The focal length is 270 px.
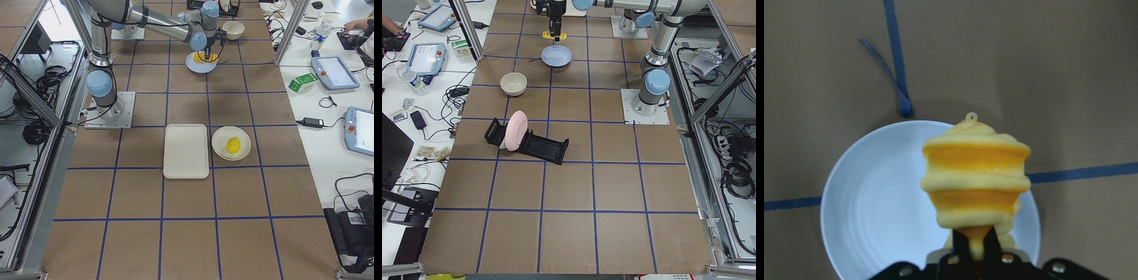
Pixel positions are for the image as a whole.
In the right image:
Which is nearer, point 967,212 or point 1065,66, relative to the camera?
point 967,212

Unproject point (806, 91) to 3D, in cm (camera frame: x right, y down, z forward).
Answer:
(-14.9, -4.7, 27.0)

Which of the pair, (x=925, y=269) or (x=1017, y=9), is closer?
(x=925, y=269)

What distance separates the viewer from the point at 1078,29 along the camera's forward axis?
230 millimetres

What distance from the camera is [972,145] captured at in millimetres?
127

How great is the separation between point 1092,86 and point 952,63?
12.4cm

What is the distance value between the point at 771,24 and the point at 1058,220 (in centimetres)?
33.8

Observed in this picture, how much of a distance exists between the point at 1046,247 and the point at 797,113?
0.919ft

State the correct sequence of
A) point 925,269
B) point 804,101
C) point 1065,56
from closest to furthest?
1. point 925,269
2. point 1065,56
3. point 804,101

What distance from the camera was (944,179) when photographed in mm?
127

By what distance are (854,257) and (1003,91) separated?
0.221 metres

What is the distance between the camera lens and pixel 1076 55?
23.3 centimetres

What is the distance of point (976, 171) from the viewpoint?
12.8 centimetres

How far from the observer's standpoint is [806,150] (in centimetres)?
27.9

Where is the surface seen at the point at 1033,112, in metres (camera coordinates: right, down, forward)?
(0.071, -0.023, 0.243)

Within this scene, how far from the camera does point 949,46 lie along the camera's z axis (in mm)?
246

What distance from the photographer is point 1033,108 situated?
9.57 inches

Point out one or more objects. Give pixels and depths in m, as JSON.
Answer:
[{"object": "plate", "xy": [875, 198], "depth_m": 0.274}, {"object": "bread", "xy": [976, 181], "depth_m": 0.125}]
